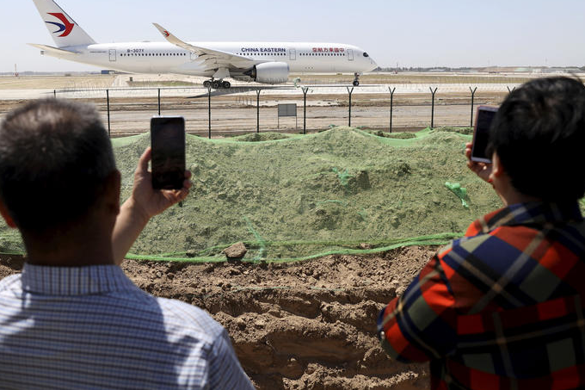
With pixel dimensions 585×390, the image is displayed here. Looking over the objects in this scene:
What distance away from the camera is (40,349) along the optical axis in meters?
1.42

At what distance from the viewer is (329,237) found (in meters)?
7.17

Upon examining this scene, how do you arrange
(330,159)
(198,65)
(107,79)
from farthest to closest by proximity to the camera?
(107,79), (198,65), (330,159)

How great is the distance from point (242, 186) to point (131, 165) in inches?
73.6

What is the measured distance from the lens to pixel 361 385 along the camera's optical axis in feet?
16.6

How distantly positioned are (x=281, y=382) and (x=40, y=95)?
132 ft

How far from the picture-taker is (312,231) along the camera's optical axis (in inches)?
286

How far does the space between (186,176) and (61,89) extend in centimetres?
4570

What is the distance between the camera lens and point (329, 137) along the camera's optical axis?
9.72 meters

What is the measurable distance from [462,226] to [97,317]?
6649 millimetres

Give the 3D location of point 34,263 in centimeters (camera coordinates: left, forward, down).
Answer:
(70, 149, 18)

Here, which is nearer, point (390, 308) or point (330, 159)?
point (390, 308)

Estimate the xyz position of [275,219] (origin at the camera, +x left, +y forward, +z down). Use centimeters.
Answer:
(23, 746, 34)

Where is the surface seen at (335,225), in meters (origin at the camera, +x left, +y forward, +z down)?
(-0.58, 7.38, 0.40)

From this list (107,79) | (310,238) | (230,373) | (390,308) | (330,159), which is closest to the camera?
(230,373)

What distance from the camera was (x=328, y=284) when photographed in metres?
5.96

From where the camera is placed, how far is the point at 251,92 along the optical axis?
39116 mm

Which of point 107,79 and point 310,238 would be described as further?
point 107,79

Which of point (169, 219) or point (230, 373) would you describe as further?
point (169, 219)

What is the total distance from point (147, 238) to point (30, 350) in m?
5.80

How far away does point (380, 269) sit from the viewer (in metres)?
6.34

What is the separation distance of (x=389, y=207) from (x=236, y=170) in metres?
2.39

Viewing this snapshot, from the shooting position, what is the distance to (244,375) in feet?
4.95
